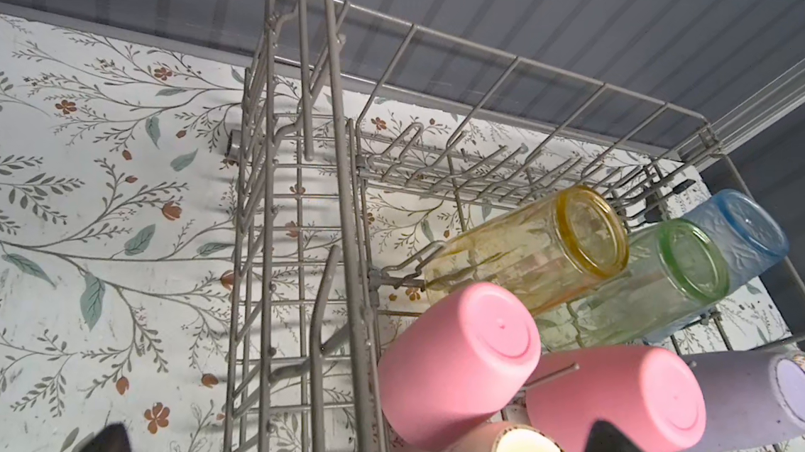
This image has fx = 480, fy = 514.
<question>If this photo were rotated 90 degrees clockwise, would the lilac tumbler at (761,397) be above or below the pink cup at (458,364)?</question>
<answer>below</answer>
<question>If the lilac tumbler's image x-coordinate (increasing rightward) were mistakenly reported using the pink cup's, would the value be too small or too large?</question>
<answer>too small</answer>
